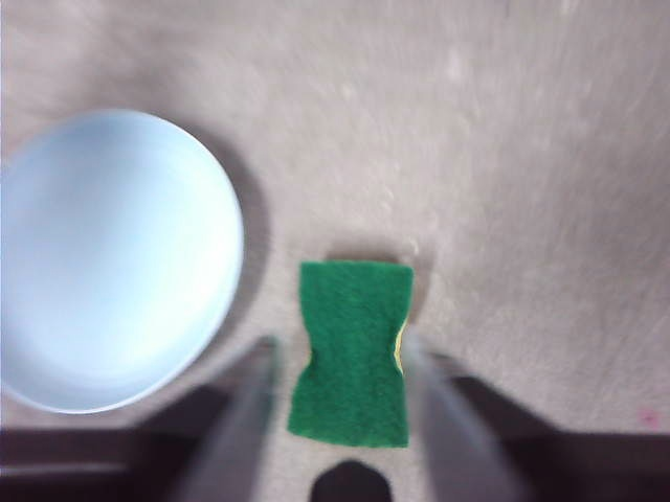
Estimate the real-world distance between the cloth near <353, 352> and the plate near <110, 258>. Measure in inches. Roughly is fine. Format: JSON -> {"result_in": 7}
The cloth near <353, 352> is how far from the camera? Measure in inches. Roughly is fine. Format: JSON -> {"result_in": 10}
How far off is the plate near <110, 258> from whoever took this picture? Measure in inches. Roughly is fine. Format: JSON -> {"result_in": 13}
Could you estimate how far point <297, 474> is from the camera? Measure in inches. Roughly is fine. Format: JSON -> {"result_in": 11}
